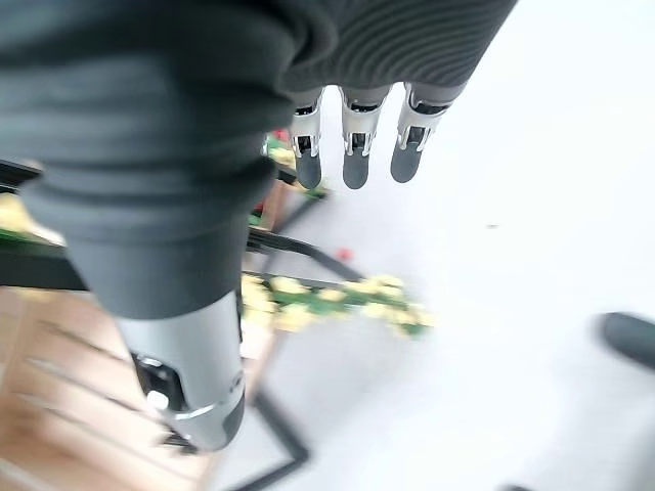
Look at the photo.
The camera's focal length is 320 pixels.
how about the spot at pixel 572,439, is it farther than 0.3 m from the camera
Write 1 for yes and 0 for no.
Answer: 1
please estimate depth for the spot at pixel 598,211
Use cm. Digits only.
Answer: 54.8
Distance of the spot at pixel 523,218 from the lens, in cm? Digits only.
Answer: 60.2
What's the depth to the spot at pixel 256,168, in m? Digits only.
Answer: 0.060
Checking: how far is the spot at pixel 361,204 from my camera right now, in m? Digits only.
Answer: 0.736
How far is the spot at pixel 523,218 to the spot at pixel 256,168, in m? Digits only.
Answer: 0.678
